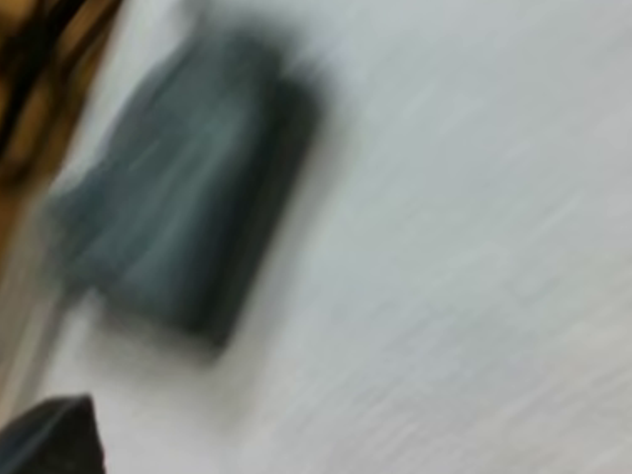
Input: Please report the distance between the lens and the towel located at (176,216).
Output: approx. 0.543 metres
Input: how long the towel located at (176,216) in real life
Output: approx. 0.189 metres
